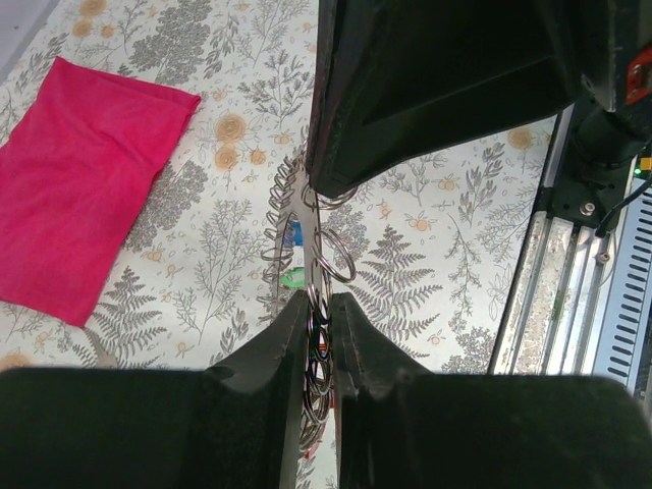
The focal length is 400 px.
camera to point <633, 160> distance pls
Give it in millimetres. Reply in plain English.
As far as I can tell, point <633, 160> is 438 millimetres from the camera.
Estimate depth: point <414, 183>. Give it in millimetres. Reply in plain English.
The camera is separated from point <414, 183> by 454 millimetres.
If you measured from the camera, how much farther would point <213, 304> be than point <395, 361>, in millimetres? Reply in plain English.
Point <213, 304> sits deeper in the scene than point <395, 361>, by 350 millimetres.
What's the distance to point <411, 294> from the camera position, in millimetres? Reply in plain English.
From where the picture was taken, point <411, 294> is about 420 millimetres away.
